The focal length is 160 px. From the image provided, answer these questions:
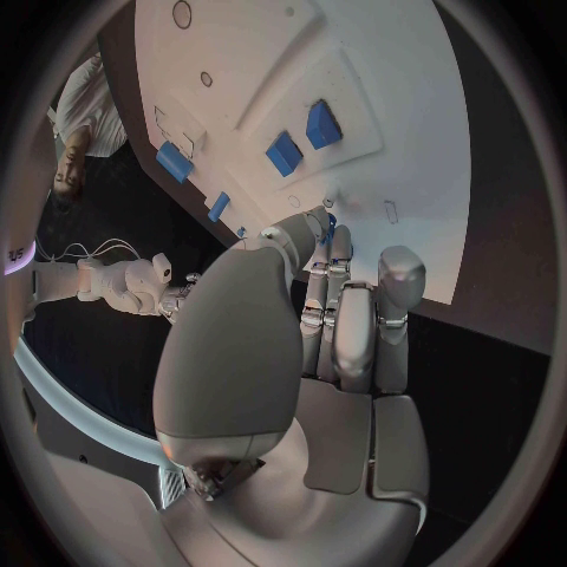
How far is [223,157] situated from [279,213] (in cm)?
9.0

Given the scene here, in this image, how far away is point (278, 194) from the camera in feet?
0.556

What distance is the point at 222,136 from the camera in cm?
13.1

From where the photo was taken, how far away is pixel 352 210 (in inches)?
5.06

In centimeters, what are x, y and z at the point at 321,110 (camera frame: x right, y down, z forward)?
(2.0, -7.6, 6.6)

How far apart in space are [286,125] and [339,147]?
3.8 cm

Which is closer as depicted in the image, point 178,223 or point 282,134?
point 282,134

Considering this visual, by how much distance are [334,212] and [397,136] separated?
8.4 cm

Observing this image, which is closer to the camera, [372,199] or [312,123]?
[312,123]

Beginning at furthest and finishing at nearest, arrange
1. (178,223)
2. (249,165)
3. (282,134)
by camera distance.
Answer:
(178,223) > (249,165) > (282,134)

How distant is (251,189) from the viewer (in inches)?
7.49

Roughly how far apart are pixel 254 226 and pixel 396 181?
21.8 centimetres

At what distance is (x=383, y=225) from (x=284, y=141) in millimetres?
96

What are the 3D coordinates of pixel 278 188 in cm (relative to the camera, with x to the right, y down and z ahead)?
(-0.7, -7.7, 14.9)

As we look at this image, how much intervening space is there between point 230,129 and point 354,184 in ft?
0.367

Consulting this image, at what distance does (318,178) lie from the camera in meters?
0.122

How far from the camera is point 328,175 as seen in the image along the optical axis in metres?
0.113

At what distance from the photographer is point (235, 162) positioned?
0.522 feet

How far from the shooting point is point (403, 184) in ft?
0.268

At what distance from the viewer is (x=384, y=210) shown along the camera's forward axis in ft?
0.353

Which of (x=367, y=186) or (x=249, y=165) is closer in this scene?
(x=367, y=186)

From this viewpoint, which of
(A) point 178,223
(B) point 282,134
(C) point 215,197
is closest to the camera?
(B) point 282,134

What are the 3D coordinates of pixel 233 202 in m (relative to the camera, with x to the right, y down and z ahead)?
(-0.079, -0.099, 0.223)
